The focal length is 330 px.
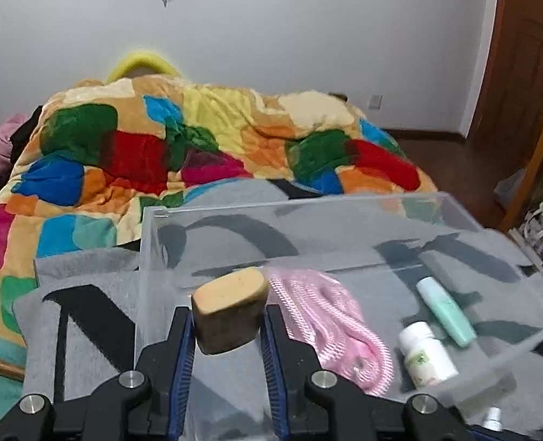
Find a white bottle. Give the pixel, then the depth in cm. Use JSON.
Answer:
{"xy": [427, 352], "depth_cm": 19.0}

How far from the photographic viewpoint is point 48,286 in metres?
0.246

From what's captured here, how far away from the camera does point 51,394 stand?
15.9 cm

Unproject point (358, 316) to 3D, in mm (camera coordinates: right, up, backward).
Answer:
(62, -66, -222)

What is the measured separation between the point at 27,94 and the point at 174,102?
1.146 meters

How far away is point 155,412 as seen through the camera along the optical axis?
66 mm

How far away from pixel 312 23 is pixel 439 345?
1.693 metres

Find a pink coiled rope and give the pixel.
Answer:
(330, 322)

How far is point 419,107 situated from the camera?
2.009 m

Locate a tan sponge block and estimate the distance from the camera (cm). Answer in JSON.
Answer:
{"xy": [228, 311], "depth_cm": 10.2}

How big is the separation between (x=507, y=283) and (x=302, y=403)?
1.067 ft

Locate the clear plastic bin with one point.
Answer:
[338, 229]

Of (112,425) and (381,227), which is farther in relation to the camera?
(381,227)

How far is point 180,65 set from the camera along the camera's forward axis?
144.1cm

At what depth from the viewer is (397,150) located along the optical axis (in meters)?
0.791

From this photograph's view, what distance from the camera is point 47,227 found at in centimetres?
42.3

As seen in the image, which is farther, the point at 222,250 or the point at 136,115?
the point at 136,115

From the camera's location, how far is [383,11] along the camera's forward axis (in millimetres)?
1518

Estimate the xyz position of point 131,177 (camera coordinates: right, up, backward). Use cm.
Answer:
(-26.3, 8.3, -58.9)

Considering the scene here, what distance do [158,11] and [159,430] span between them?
1.614m

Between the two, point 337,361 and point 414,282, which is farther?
point 414,282

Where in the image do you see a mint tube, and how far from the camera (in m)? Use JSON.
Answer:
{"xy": [446, 311], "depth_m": 0.239}
